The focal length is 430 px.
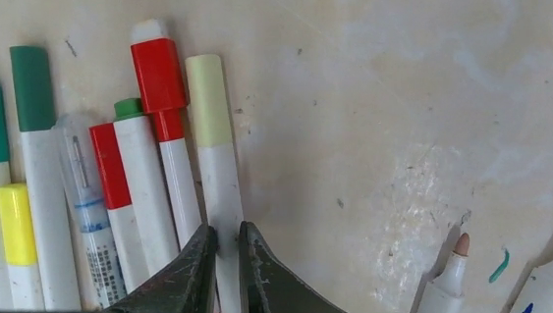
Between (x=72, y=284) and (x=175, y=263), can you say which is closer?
(x=175, y=263)

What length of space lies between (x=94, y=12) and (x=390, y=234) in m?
0.13

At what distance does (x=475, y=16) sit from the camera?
14.2cm

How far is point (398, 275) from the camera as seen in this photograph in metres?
0.15

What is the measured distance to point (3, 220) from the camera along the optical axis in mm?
150

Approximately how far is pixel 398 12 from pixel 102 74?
0.10m

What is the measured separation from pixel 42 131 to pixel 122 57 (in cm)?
4.0

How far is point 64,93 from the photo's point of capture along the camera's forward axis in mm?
154

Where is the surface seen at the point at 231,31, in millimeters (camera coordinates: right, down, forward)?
(-16, -43, 147)

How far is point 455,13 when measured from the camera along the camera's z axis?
0.465 ft

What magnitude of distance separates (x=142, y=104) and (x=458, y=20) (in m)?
0.11

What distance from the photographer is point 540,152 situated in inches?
5.73

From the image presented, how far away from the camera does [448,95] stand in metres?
0.14

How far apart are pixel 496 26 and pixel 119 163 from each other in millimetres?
132

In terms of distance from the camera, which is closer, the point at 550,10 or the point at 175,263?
the point at 175,263

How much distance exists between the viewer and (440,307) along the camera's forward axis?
153mm

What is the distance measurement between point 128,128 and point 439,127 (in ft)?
0.34

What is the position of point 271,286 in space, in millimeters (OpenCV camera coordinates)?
(-1, 29, 92)

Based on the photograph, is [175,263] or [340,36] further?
[340,36]

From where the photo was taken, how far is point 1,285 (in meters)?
0.15

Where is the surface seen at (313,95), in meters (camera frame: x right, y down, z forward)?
(0.012, -0.021, 0.148)
